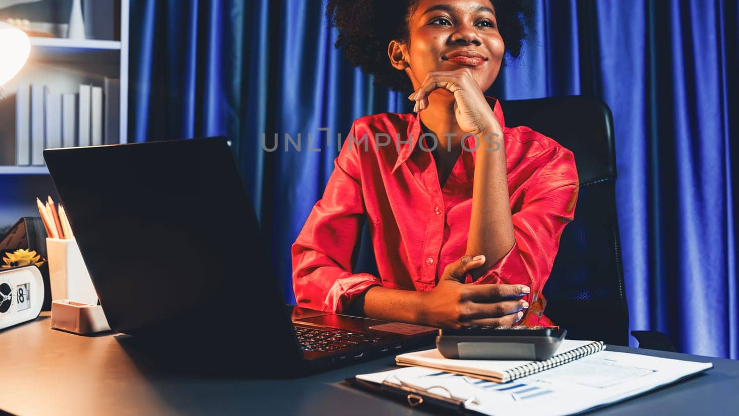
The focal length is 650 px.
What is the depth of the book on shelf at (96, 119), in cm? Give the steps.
Edges: (97, 86), (96, 145)
Physical size parallel to the image plane ≈ 17.4 cm
Size in pixels = √((97 − 96)² + (145 − 86)²) = 59 px
Depth = focal length × physical size ÷ size in pixels = 650 × 17.4 ÷ 59 = 191.7 cm
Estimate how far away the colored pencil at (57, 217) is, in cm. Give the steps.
Edges: (50, 196), (65, 238)
Physical size parallel to the image plane ≈ 8.0 cm
Size in pixels = √((65 − 50)² + (238 − 196)²) = 45 px
Depth = focal length × physical size ÷ size in pixels = 650 × 8.0 ÷ 45 = 115.6 cm
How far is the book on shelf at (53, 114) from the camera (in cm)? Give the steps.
Edges: (53, 92), (53, 147)
Physical size parallel to the image plane ≈ 16.1 cm
Size in pixels = 147 − 92 = 55 px
Depth = focal length × physical size ÷ size in pixels = 650 × 16.1 ÷ 55 = 190.3 cm
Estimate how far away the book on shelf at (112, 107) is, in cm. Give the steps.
Edges: (111, 78), (111, 144)
Physical size parallel to the image plane ≈ 20.1 cm
Size in pixels = 144 − 78 = 66 px
Depth = focal length × physical size ÷ size in pixels = 650 × 20.1 ÷ 66 = 198.0 cm
